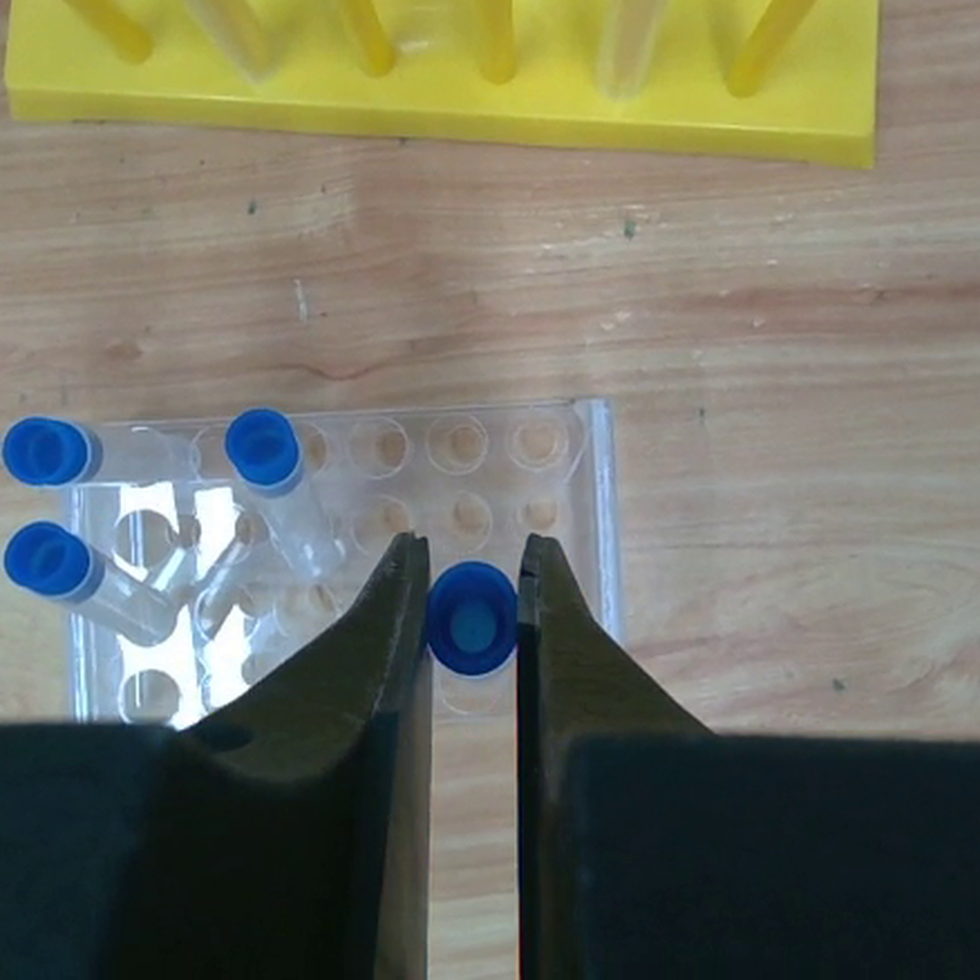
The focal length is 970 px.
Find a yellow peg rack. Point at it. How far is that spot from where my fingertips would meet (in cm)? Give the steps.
Where the fingertips would meet: pixel (485, 564), depth ~ 14.9 cm
Yellow peg rack: pixel (305, 19), depth ~ 25.2 cm
Forward = object depth - fingertip depth = 25.2 - 14.9 = 10.3 cm
Right of the fingertips ~ -5.1 cm
Down from the fingertips ~ -13.0 cm
Straight-line distance = sqrt(forward**2 + right**2 + down**2) = sqrt(10.3**2 + (-5.1)**2 + (-13.0)**2) = 17.4 cm
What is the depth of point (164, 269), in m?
0.26
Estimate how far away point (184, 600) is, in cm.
25.5
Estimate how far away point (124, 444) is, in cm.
25.1
